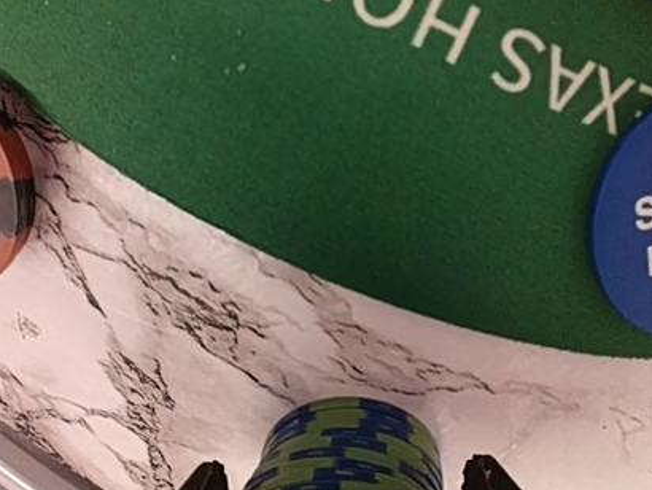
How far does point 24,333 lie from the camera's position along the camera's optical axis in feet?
0.365

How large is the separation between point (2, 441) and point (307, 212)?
0.113 meters

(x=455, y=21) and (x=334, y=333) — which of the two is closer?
(x=455, y=21)

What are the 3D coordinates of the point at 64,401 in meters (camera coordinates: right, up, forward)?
(-0.062, -0.038, 0.117)

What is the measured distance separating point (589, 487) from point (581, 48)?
4.06 inches

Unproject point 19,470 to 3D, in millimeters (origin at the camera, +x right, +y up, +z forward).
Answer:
(-89, -66, 133)

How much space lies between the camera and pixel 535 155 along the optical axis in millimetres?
87

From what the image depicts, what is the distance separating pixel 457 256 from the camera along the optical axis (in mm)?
94

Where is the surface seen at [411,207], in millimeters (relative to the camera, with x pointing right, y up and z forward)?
(14, 6, 91)

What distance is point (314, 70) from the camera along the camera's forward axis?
84mm

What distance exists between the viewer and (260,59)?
3.32 inches

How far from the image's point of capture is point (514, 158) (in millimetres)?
87

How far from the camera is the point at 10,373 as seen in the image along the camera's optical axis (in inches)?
4.57

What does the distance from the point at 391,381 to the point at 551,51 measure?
0.069 meters

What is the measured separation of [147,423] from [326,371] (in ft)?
0.148

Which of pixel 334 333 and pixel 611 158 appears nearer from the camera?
pixel 611 158

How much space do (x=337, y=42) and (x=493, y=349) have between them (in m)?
0.065

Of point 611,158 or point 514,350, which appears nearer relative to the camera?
point 611,158

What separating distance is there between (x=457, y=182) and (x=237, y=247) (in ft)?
0.133

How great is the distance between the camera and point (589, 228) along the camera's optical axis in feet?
0.292

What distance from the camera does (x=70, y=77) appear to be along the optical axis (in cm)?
8.8
